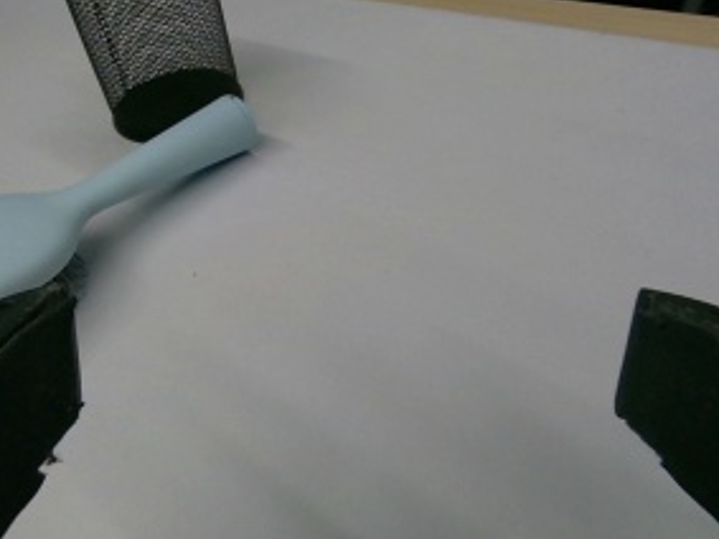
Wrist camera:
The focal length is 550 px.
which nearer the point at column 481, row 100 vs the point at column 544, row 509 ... point at column 544, row 509
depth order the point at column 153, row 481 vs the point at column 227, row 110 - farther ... point at column 227, row 110
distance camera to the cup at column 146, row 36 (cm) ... 27.1
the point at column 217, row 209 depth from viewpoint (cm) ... 26.5
